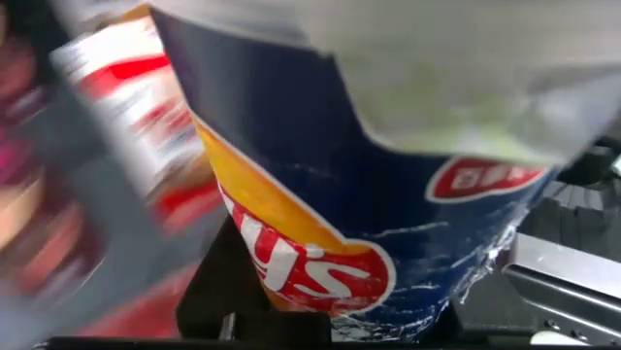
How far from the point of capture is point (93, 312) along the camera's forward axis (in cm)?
20.9

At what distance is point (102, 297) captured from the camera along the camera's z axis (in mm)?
213
